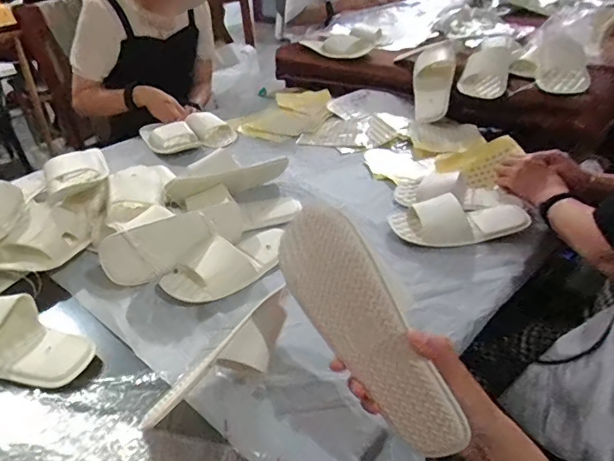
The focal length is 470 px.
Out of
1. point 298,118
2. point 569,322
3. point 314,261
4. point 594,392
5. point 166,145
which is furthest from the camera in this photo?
point 298,118

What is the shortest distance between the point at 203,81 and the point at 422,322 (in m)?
1.025

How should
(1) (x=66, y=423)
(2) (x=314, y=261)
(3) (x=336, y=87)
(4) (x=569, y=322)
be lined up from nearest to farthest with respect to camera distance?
(2) (x=314, y=261) → (1) (x=66, y=423) → (4) (x=569, y=322) → (3) (x=336, y=87)

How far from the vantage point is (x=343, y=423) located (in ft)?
1.709

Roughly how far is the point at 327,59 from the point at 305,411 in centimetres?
107.9

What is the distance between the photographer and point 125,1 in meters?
1.150

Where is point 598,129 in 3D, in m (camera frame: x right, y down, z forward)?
(0.626, -0.216, 1.040)

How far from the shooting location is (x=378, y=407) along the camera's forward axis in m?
0.407

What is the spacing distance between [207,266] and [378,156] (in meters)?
0.506

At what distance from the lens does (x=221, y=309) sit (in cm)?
65.8

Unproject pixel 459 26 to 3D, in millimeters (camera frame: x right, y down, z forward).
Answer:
(461, -619, 1458)

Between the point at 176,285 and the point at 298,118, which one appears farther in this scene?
the point at 298,118

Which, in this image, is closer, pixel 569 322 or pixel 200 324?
pixel 200 324

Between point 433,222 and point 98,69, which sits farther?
point 98,69

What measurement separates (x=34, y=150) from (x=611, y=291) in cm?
246.7

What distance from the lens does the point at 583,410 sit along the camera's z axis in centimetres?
64.1

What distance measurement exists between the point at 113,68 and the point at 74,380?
89.8 centimetres

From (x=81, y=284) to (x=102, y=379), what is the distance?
7.97 inches

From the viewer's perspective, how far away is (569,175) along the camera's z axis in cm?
83.1

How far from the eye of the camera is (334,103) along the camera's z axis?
48.61 inches

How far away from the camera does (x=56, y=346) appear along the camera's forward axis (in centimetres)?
59.1

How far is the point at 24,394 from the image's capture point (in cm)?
53.5

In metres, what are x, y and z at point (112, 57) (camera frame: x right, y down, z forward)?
(-0.496, -0.440, 1.179)
